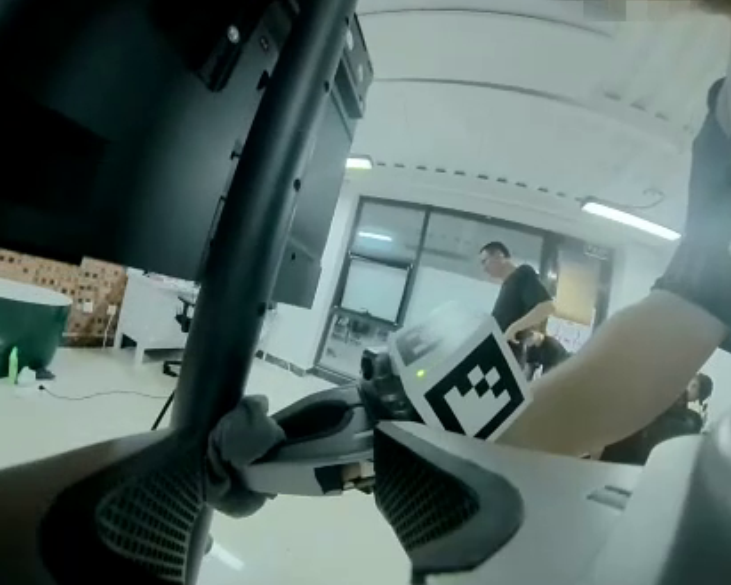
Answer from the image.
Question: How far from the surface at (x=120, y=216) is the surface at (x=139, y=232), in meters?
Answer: About 0.02 metres.

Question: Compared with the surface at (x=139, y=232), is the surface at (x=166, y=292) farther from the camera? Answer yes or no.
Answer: Yes

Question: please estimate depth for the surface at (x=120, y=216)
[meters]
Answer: I'd say 0.14 metres.

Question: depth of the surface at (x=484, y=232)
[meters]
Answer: Depth: 3.66 metres.

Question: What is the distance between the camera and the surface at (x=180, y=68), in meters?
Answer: Roughly 0.15 metres.

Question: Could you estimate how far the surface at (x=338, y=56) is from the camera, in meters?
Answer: Looks like 0.20 metres.

